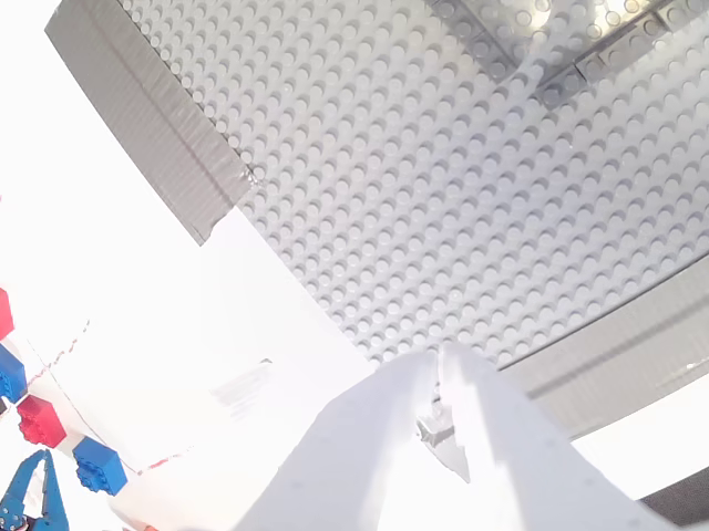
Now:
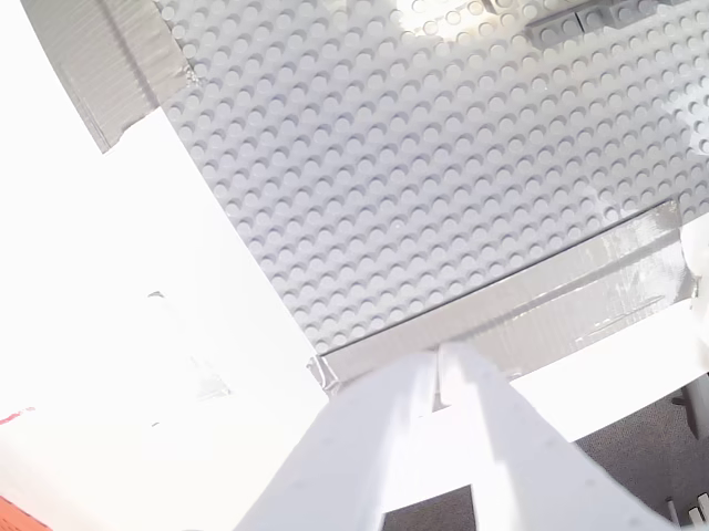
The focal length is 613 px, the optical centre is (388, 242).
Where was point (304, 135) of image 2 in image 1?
[357, 221]
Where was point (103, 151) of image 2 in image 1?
[200, 244]
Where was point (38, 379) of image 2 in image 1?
[181, 431]
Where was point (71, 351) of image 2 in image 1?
[206, 408]
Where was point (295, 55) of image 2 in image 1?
[332, 152]
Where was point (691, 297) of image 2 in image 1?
out of view
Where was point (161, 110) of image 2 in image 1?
[237, 208]
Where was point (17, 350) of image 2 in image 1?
[160, 407]
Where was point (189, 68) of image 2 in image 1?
[250, 172]
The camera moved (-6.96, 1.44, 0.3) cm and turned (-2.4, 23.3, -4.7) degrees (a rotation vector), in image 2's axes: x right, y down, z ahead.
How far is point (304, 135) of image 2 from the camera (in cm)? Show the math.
Match in image 1: (357, 221)
Lens distortion: small
Without the rotation = (357, 221) rotated by (2.4, -23.3, 4.7) degrees = (90, 177)
Disparity in x = 90 - 304 = -214 px
Pixels from centre = 90 - 388 = -298 px
Depth = (focal length * move right - pixels from centre * move ahead) / disparity = (613 * (-6.96) - (-298) * 0.3) / (-214) = (-4266.48 - (-89.4)) / (-214) = -4177.08 / (-214) = 19.5 cm
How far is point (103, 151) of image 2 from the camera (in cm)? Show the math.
Match in image 1: (200, 244)
Lens distortion: too large to triangulate
Depth ≈ 19.7 cm
